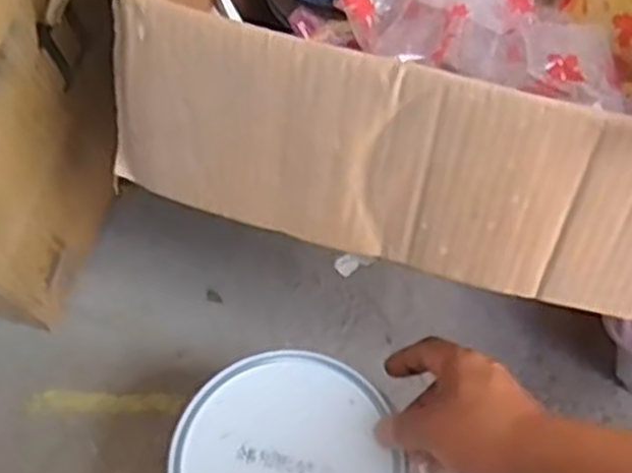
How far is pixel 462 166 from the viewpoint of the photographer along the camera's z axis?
0.45 meters

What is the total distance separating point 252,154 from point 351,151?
0.197ft

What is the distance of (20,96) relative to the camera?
1.911 ft

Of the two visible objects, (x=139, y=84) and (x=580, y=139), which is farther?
(x=139, y=84)

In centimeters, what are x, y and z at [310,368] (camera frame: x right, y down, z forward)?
(-0.3, 8.8, 54.2)

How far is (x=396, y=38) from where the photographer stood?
1.793 ft

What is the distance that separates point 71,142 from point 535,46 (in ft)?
1.21

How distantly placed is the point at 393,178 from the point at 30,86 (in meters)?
0.28

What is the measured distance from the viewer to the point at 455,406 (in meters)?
0.47

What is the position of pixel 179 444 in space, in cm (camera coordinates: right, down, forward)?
(-9.0, 13.7, 53.4)

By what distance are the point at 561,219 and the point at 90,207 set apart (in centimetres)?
43.5

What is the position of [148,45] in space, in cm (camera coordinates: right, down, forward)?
(-9.2, -10.5, 46.9)

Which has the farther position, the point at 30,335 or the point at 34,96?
the point at 30,335

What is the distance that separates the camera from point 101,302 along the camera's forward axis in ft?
2.46

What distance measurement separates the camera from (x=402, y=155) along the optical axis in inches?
18.10

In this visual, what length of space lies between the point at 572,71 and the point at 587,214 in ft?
0.35

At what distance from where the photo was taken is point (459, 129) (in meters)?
0.44

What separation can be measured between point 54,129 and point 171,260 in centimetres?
17.4

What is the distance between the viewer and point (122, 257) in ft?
2.51

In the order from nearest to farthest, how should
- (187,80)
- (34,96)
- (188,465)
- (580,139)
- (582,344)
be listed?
(580,139)
(187,80)
(188,465)
(34,96)
(582,344)

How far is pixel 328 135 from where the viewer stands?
1.524 ft

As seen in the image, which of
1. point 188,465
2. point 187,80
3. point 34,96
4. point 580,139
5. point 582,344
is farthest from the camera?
point 582,344

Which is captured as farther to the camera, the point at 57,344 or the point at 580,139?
the point at 57,344
